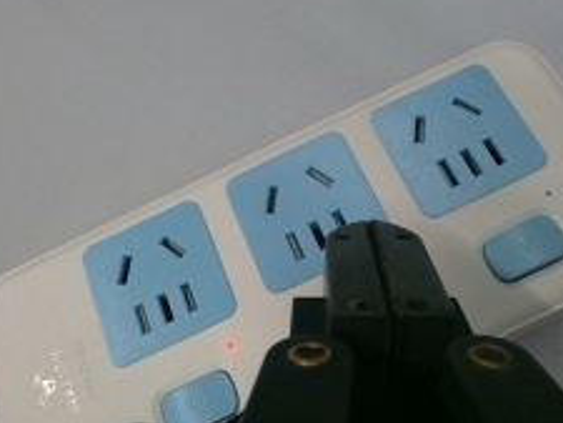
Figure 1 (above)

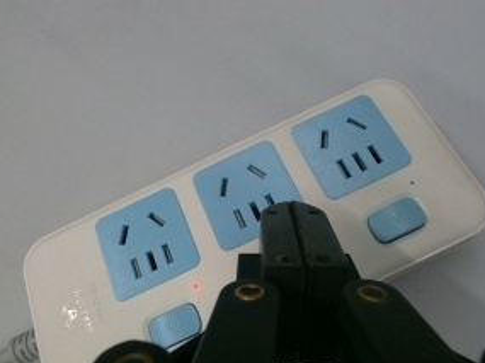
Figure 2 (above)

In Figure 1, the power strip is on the left.
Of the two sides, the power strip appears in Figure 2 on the left.
